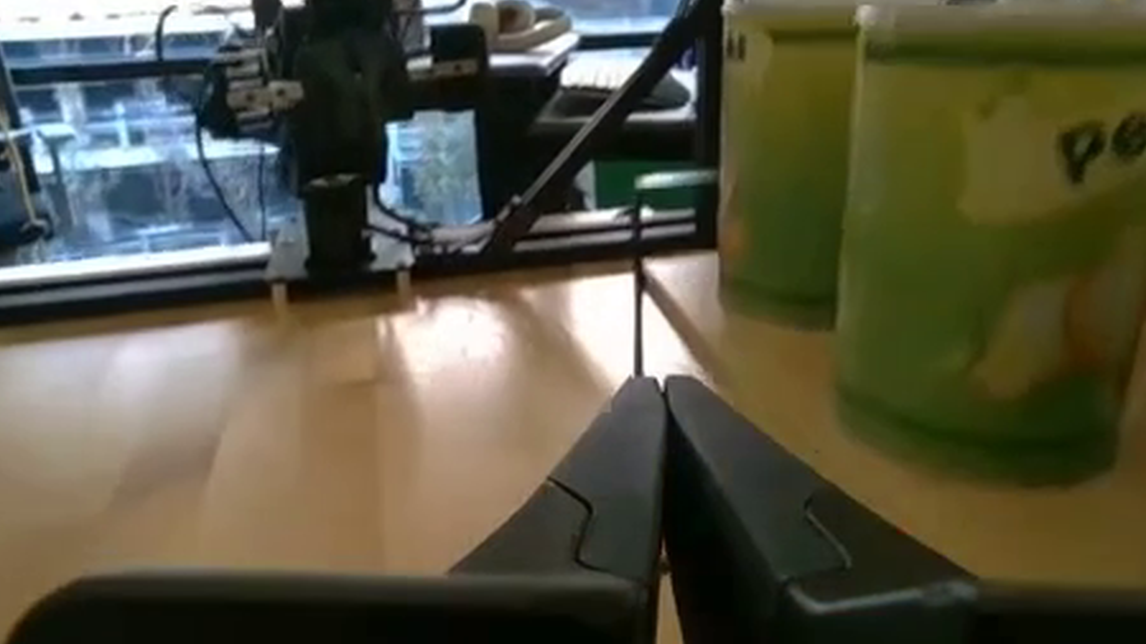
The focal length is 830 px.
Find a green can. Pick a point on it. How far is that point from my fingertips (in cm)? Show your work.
Where the fingertips would meet: at (654, 412), depth ≈ 11.0 cm
Green can: at (1019, 103), depth ≈ 15.2 cm
Forward = object depth − fingertip depth = 15.2 − 11.0 = 4.2 cm
Right of the fingertips ≈ 7.2 cm
Down from the fingertips ≈ -5.0 cm
Straight-line distance = √(forward² + right² + down²) = √(4.2² + 7.2² + (-5.0)²) = 9.7 cm
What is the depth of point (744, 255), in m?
0.262
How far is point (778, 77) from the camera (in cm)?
23.6
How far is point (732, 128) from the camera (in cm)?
25.4
